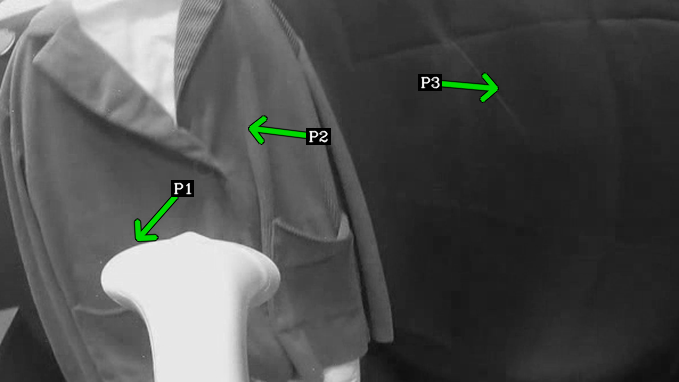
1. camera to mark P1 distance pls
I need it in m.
0.343 metres.
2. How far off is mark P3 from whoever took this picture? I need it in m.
0.660 metres.
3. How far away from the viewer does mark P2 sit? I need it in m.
0.386 metres.
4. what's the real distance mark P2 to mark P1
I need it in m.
0.182 metres.
